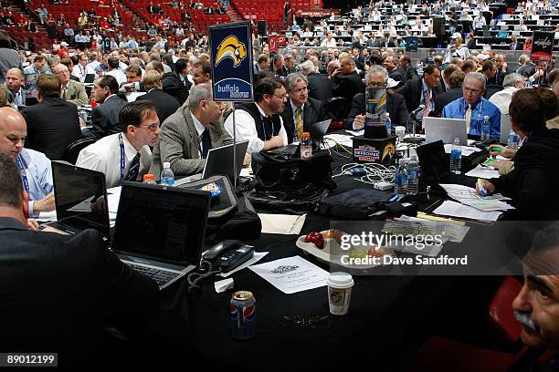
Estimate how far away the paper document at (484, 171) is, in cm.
398.6
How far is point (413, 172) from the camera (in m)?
3.385
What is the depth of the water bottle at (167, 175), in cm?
340.2
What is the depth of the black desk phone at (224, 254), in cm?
235.0
